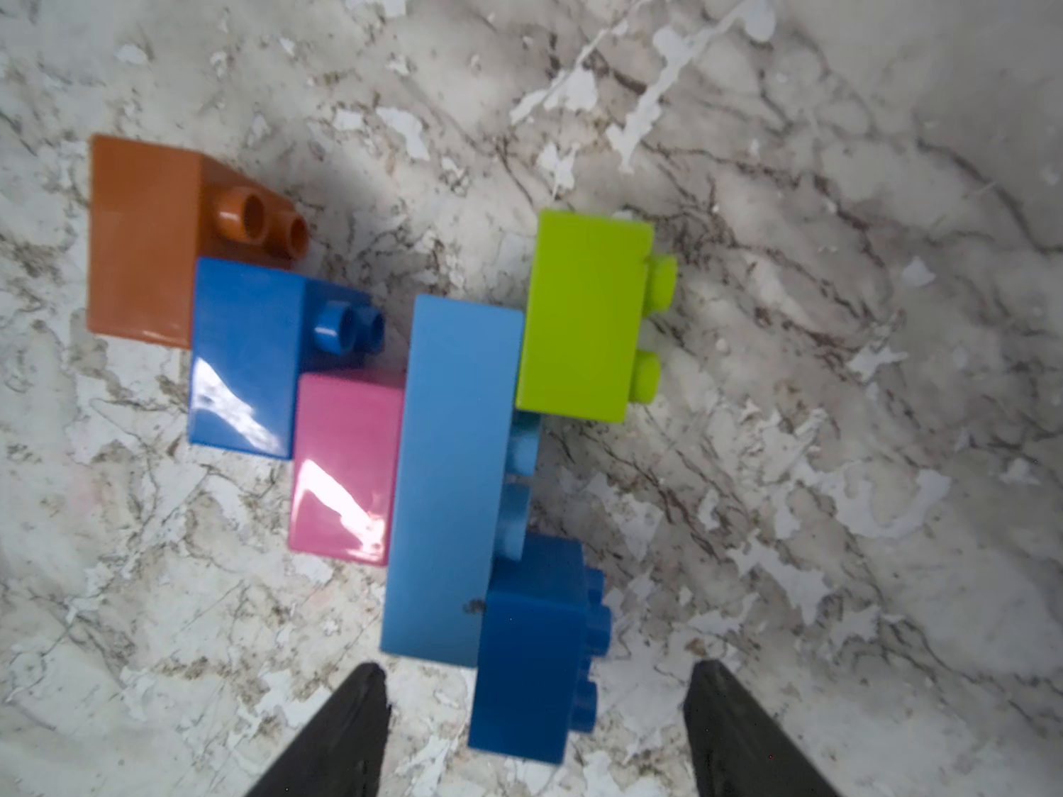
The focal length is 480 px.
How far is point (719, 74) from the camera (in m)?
0.10
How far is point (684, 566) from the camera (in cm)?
11.8
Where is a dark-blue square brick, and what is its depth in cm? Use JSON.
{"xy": [534, 647], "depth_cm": 9.1}
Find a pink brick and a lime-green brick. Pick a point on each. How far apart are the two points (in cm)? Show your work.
Pink brick: pixel (346, 466), depth: about 8.8 cm
Lime-green brick: pixel (580, 317), depth: about 8.3 cm
Offset in the image plane: about 4.9 cm
Depth offset = 8.8 - 8.3 = 0.5 cm
Straight-line distance = sqrt(offset in the image plane^2 + depth offset^2) = sqrt(4.9^2 + 0.5^2) = 4.9 cm
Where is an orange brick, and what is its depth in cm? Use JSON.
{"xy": [151, 242], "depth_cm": 8.5}
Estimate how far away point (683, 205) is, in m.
0.11
